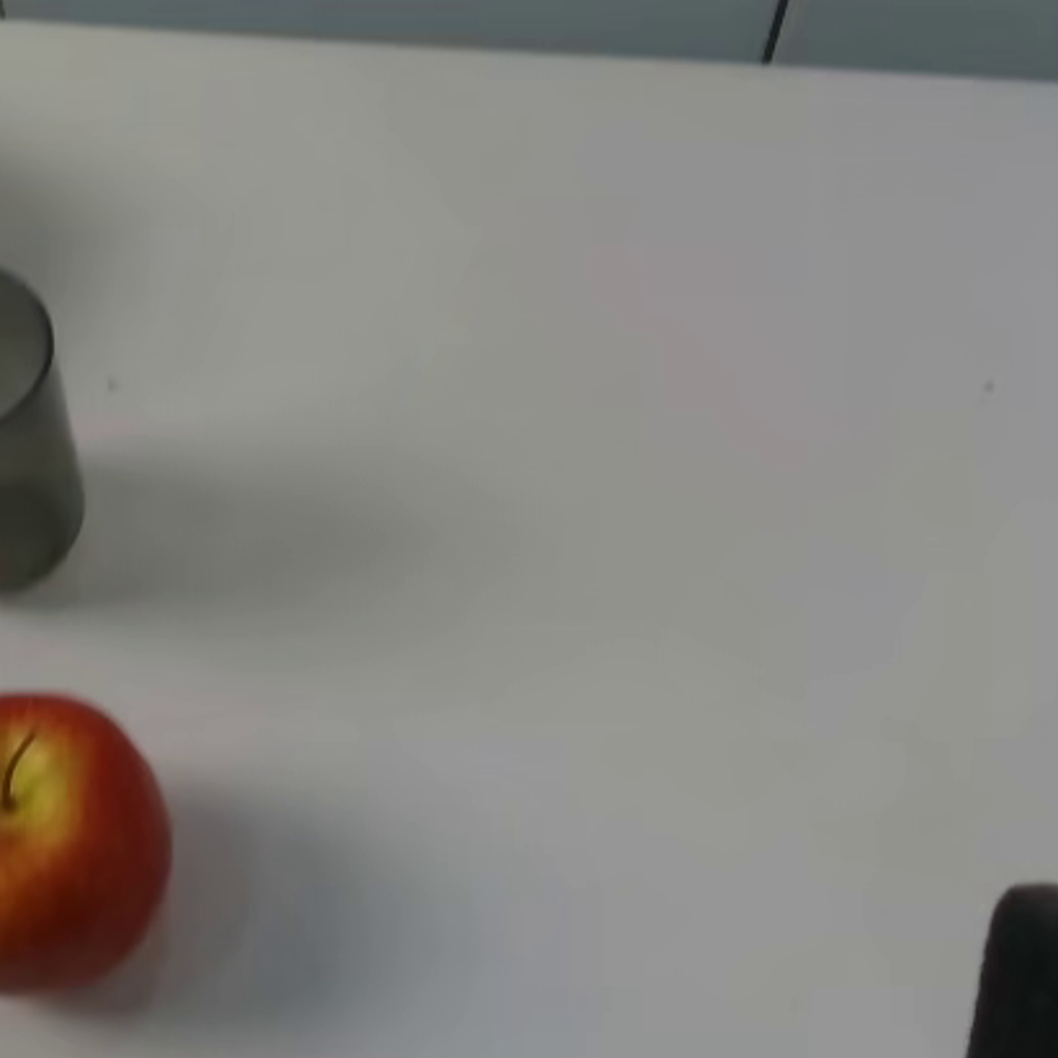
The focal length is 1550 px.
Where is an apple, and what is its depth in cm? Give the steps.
Location: (24, 837)
Opposite edges: (24, 696), (24, 992)
Size in pixels = 992 - 696 = 296 px
Real size ≈ 7.8 cm
Distance = focal length * real size / size in pixels = 1550 * 7.8 / 296 = 40.8 cm
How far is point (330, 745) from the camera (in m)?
0.494
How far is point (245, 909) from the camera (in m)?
0.467
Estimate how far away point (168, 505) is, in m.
0.541
